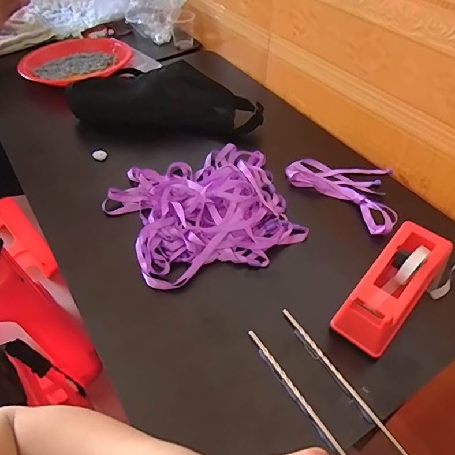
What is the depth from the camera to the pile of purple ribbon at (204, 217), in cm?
57.5
